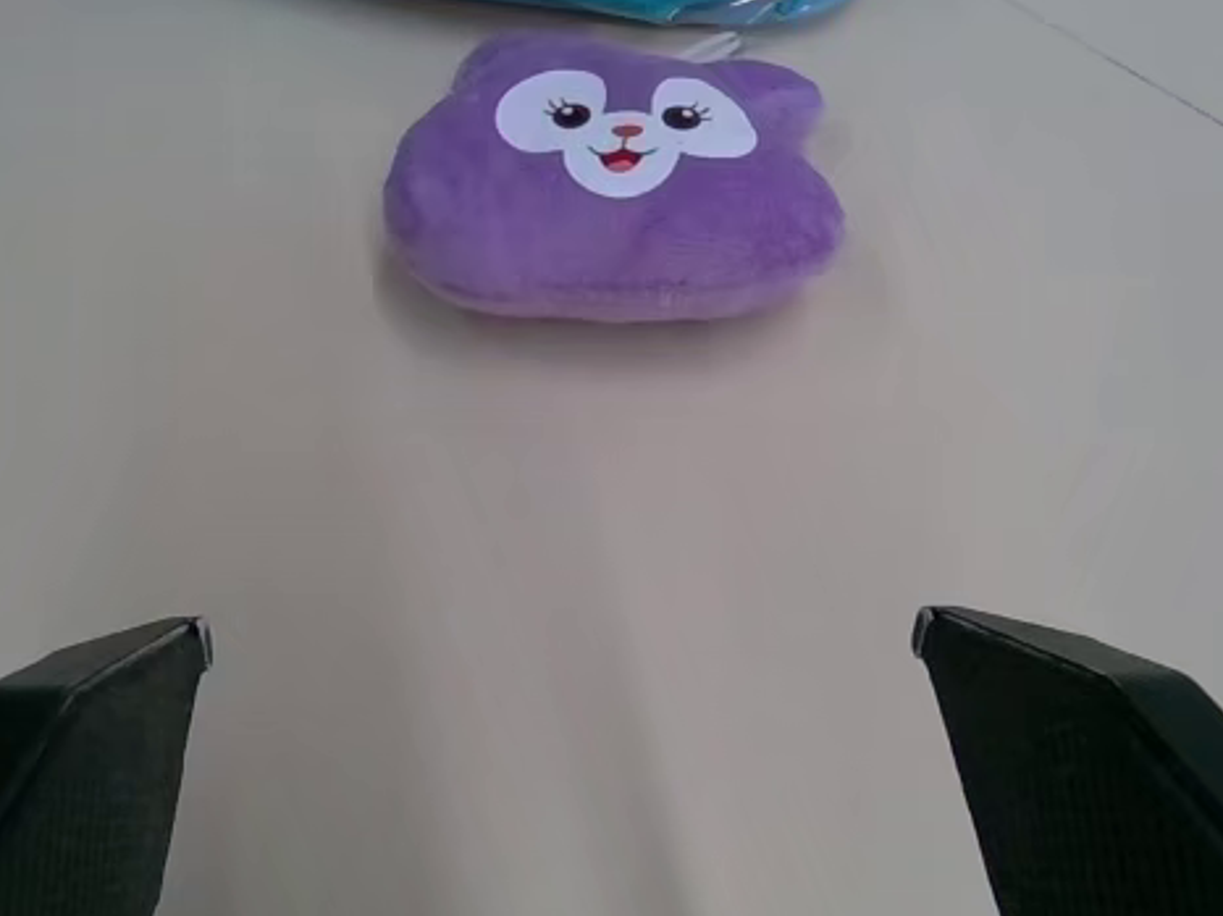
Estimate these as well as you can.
The purple plush toy at (589, 177) is at a depth of 8.8 inches.
The purple plush toy at (589, 177) is roughly 3.8 inches across.
